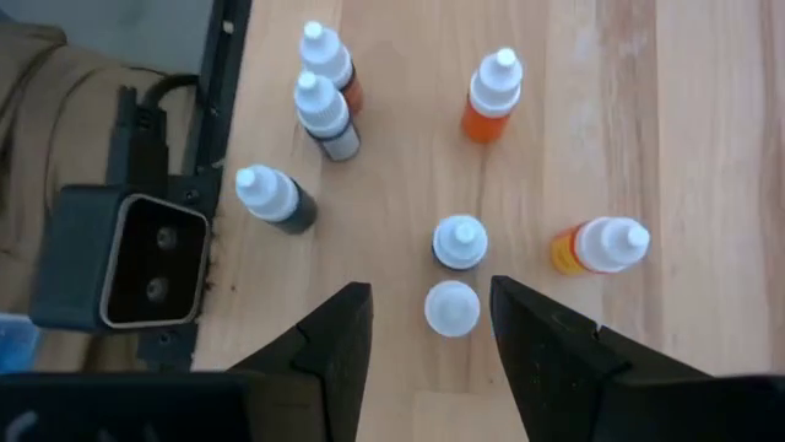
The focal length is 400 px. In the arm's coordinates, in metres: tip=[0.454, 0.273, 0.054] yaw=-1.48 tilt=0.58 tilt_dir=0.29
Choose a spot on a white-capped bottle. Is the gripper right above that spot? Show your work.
White-capped bottle: at (450, 308)
Where the gripper would land: (433, 292)
Offset right in the image ≈ 0.006 m
Offset up in the image ≈ -0.005 m
Image right, in the arm's axes = (cos(yaw), sin(yaw)) = (cos(-1.48), sin(-1.48)) = (0.091, -0.996)
Image up, in the arm's axes = (-sin(yaw), cos(yaw)) = (0.996, 0.091)
Move = offset right × image right + offset up × image up = 0.006 × (0.091, -0.996) + (-0.005) × (0.996, 0.091) = (-0.004, -0.006) m
Goal = tip + move = (0.454, 0.273) + (-0.004, -0.006) = (0.450, 0.267) m
Length of the move = √((-0.004)² + (-0.006)²) = 0.007 m
Lined up (within 0.02 m)? 0.007 < 0.02, so yes
